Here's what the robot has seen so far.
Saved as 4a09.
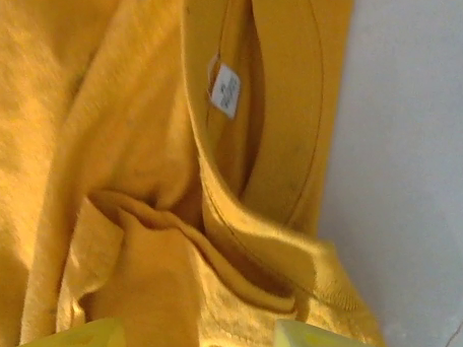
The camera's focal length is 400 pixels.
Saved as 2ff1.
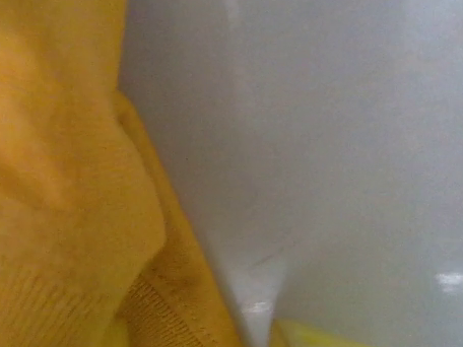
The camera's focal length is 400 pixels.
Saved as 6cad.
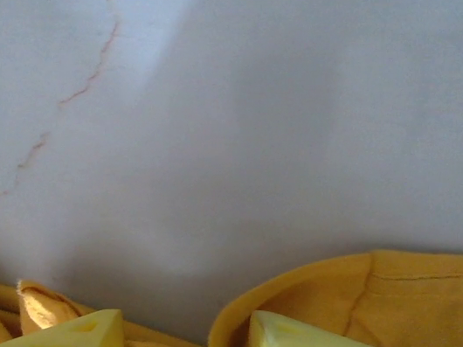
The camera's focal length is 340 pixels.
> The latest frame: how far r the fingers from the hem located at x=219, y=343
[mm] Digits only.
11
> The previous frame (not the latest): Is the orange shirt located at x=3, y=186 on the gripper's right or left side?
left
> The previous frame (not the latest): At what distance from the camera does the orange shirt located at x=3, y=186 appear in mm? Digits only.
65
